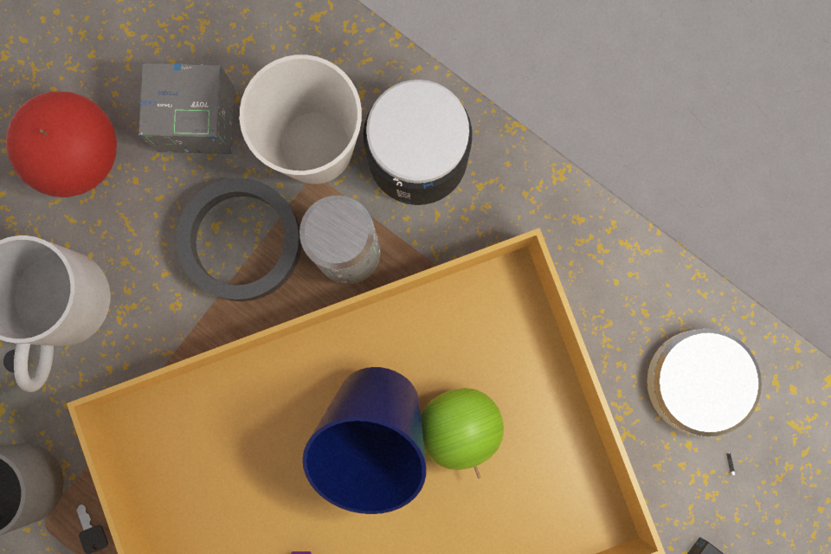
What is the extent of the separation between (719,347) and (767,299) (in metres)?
0.716

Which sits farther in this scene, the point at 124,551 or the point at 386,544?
the point at 386,544

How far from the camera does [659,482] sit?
903mm

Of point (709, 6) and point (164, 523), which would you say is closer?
point (164, 523)

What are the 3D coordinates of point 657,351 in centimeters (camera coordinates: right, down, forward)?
(19.6, 6.1, 90.3)

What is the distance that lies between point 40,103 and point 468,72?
82.0cm

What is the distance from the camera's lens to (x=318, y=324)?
91.2cm

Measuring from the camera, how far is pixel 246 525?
35.36 inches

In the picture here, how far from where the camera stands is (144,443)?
2.966 feet

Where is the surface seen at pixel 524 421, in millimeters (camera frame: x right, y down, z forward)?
(88, 118, 905)

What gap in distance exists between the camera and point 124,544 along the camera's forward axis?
0.834m

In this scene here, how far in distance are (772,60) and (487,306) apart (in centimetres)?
86.7

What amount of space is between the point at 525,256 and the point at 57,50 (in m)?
0.429

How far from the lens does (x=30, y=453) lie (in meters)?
0.869

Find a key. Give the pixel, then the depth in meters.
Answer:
(90, 532), 0.897 meters

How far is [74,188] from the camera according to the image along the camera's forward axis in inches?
34.41

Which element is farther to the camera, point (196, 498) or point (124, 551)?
point (196, 498)

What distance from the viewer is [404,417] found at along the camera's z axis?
0.810m
